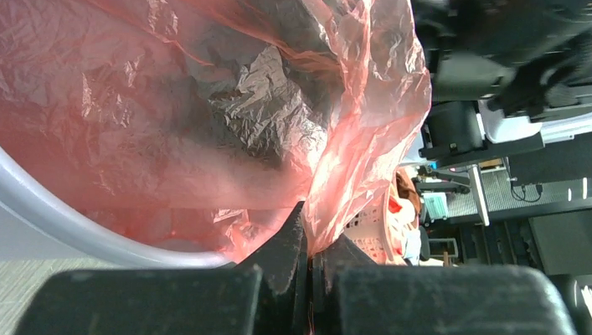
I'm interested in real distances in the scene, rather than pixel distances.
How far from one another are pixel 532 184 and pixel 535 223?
4.042 metres

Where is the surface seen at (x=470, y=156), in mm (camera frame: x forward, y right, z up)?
(438, 217, 14)

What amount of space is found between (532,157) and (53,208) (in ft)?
3.508

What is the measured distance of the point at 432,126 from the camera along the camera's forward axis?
462 mm

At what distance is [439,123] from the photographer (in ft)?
1.493

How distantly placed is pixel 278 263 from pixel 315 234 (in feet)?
0.071

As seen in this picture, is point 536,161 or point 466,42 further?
point 536,161

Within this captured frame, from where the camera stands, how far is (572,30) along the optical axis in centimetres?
13.5

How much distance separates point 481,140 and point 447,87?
293mm

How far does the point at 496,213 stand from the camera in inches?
179.05

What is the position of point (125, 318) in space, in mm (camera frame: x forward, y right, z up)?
(32, -15, -13)

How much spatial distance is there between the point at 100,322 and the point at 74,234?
0.109 meters

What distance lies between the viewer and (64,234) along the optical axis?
0.404 feet

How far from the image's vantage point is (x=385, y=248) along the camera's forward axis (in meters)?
0.802

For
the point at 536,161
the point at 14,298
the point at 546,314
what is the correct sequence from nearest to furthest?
the point at 546,314
the point at 14,298
the point at 536,161

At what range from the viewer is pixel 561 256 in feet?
12.576

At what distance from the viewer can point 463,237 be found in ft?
16.071

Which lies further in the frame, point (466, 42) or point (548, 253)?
point (548, 253)

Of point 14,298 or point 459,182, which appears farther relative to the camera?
point 459,182

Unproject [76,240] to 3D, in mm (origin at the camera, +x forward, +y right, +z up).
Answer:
(126, -74, -25)

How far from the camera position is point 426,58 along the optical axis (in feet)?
0.586

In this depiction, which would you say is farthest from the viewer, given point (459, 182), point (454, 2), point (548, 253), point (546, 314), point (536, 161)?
point (548, 253)
